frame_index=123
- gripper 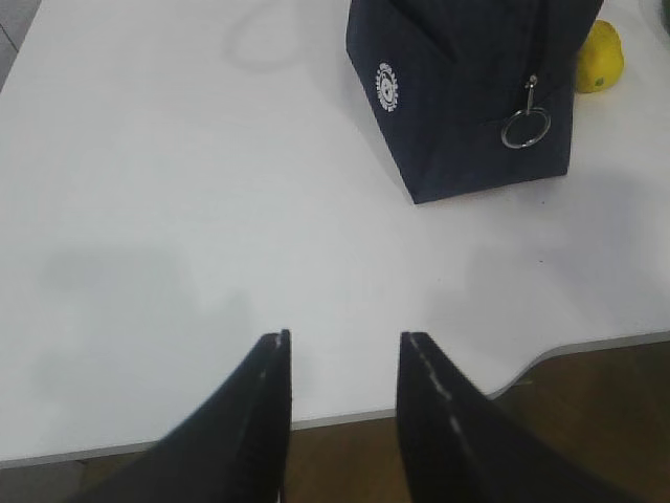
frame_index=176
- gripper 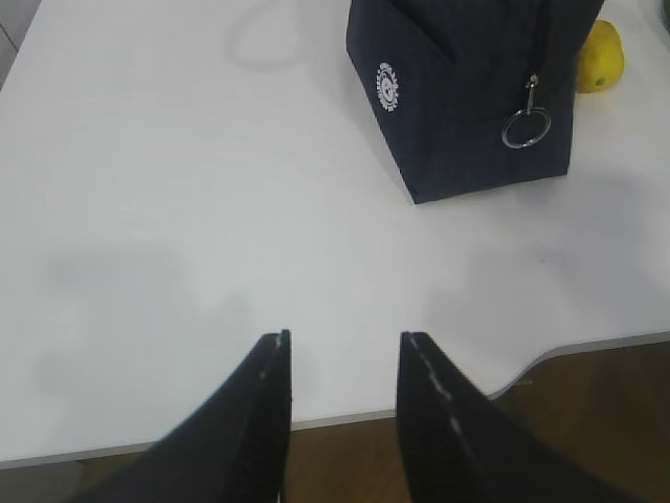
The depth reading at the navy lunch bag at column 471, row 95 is 302 millimetres.
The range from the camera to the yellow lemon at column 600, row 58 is 410 millimetres.
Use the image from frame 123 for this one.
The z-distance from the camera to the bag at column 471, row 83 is 296 millimetres.
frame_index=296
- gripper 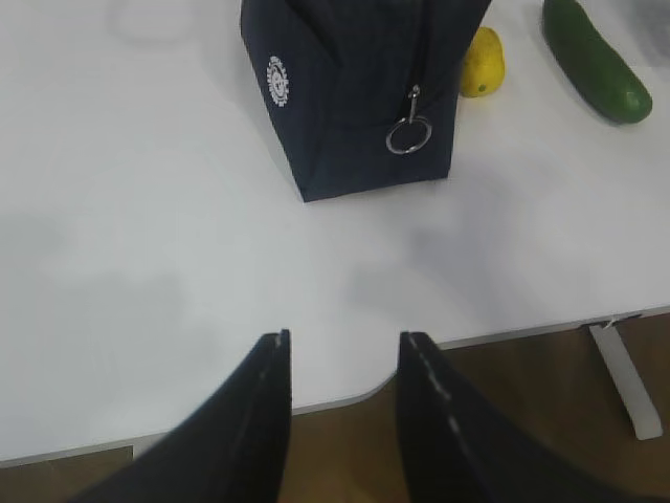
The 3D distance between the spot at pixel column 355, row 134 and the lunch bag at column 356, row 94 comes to 31 millimetres.
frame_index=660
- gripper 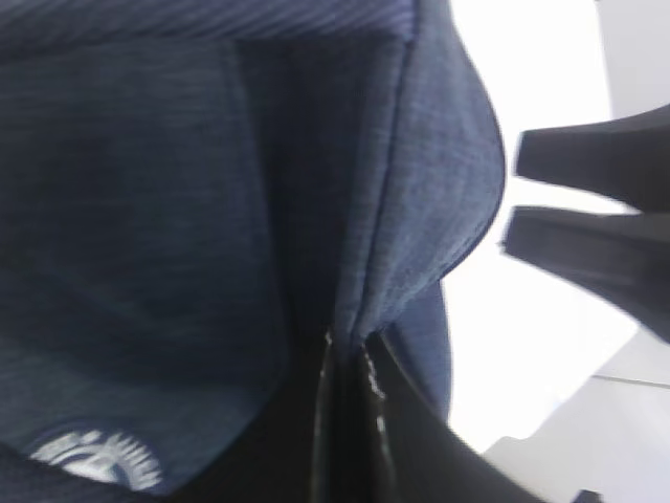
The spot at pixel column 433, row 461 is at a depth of 69 millimetres.
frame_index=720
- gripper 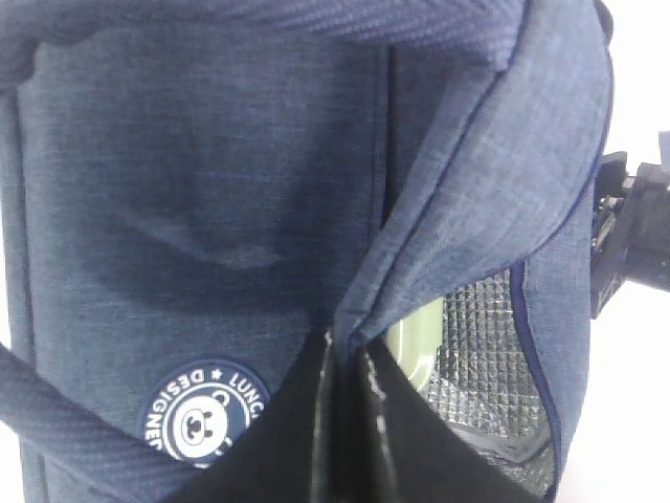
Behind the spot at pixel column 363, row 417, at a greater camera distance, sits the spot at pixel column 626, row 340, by 517 millimetres.
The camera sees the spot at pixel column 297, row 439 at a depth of 75 millimetres.
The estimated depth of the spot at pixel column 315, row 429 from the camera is 79 millimetres.
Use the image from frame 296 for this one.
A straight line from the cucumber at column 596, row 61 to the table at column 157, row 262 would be 414 millimetres long.
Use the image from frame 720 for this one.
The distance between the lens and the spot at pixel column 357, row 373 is 101 millimetres.
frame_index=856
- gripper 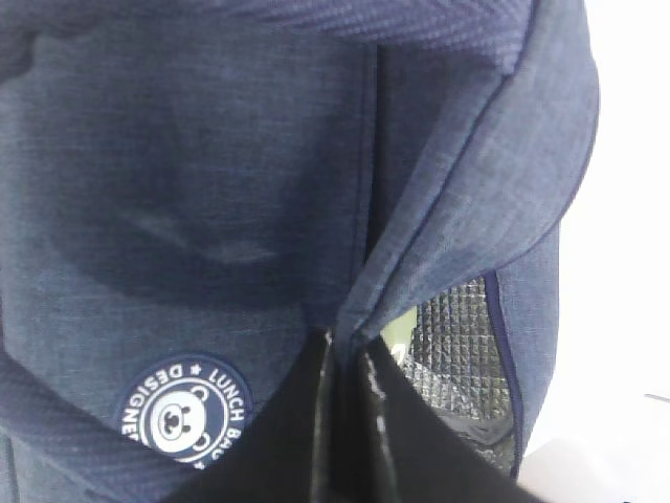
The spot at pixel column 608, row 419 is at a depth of 633 millimetres.
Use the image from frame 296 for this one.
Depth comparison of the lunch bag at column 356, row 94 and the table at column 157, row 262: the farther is the table.
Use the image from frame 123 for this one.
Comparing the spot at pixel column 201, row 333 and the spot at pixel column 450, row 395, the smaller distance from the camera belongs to the spot at pixel column 450, row 395.
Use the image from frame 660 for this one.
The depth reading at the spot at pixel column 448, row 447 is 73 millimetres.
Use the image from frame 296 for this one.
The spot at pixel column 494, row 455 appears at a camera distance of 71 millimetres.
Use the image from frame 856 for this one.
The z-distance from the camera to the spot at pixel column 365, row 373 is 97 millimetres.
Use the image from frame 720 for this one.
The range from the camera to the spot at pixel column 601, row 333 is 572 millimetres.
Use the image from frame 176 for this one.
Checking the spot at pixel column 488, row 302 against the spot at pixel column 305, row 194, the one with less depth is the spot at pixel column 488, row 302.
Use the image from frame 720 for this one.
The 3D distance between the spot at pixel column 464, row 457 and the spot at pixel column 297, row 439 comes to 23 millimetres.
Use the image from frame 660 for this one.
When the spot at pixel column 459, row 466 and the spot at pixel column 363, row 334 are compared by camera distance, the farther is the spot at pixel column 363, row 334.
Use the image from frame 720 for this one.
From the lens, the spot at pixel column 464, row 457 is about 71 millimetres away.
